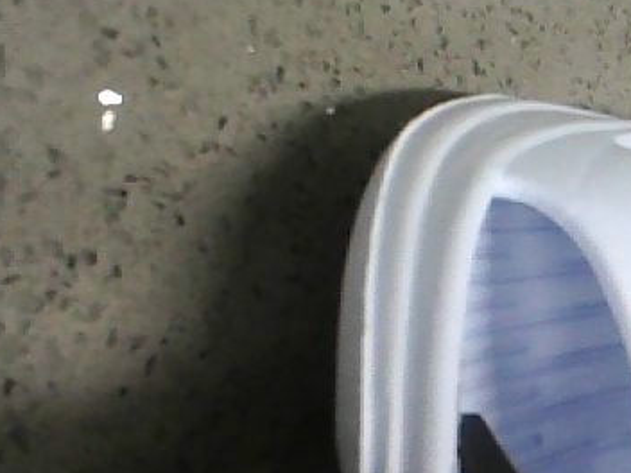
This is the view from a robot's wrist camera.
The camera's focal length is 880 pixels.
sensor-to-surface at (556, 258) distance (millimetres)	140
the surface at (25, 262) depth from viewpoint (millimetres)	114
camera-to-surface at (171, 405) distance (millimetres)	124
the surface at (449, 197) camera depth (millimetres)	110
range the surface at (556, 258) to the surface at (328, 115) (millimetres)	45
